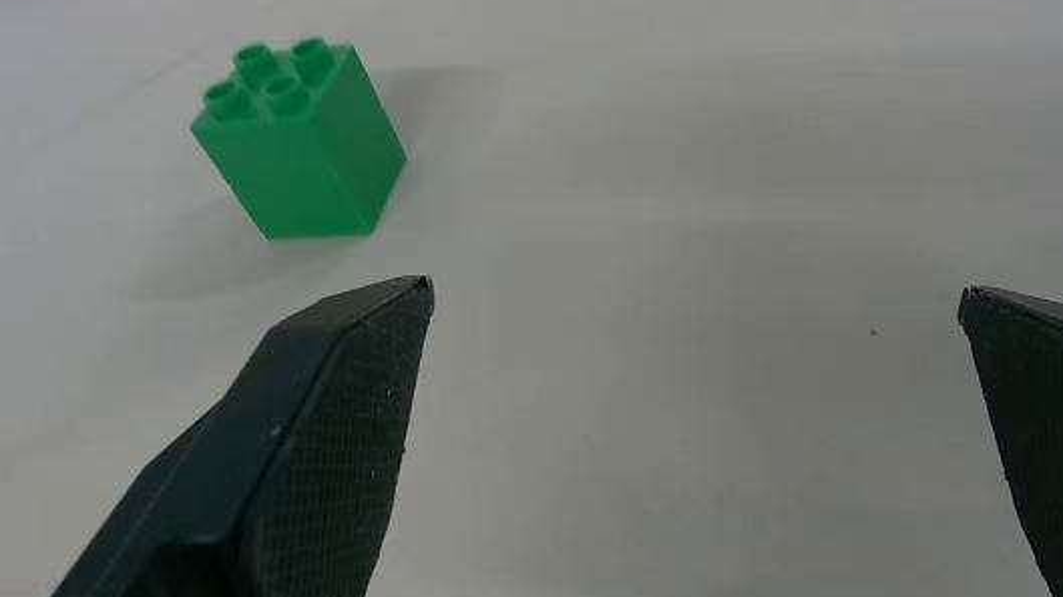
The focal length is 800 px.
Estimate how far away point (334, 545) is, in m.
0.071
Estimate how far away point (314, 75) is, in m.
0.198
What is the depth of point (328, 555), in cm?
6.9
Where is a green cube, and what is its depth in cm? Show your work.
Location: (296, 131)
Opposite edges: (251, 46), (345, 233)
Span in pixels = sqrt((345 - 251)^2 + (233 - 46)^2) = 209 px
Real span ≈ 5.4 cm
Depth = focal length * real span / span in pixels = 800 * 5.4 / 209 = 20.7 cm
